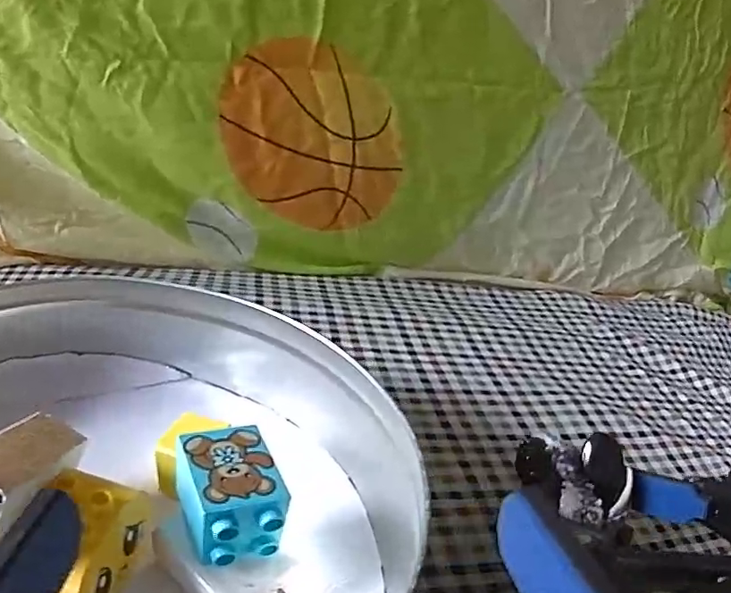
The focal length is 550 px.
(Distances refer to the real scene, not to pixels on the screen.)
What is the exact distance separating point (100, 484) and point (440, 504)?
0.17 meters

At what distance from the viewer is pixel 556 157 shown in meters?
0.50

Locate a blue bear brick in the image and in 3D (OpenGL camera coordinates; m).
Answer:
(234, 491), at (-0.042, -0.065, -0.169)

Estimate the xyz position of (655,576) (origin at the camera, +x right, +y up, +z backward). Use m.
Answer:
(0.090, -0.079, -0.131)

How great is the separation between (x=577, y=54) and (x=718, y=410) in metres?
0.34

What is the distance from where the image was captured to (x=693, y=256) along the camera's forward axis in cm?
59.8

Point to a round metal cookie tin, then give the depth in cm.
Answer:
(375, 420), 23.2 cm

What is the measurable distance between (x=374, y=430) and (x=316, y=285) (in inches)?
10.75

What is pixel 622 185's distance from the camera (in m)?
0.53

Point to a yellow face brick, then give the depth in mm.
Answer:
(107, 558), 158 mm

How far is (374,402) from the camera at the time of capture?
23.0 centimetres

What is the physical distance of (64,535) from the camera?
0.295 feet

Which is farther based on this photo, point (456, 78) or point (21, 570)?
point (456, 78)

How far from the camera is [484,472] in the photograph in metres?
0.29

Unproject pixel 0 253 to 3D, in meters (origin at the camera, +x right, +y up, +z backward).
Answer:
(-0.319, 0.045, -0.404)

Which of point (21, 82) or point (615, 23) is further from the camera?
point (615, 23)

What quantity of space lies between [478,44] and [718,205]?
38.7 centimetres

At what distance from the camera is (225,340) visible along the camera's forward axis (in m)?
0.29

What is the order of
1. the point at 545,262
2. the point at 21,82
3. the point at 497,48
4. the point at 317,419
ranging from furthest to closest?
1. the point at 545,262
2. the point at 497,48
3. the point at 21,82
4. the point at 317,419

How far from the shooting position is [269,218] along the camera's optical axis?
1.501 ft
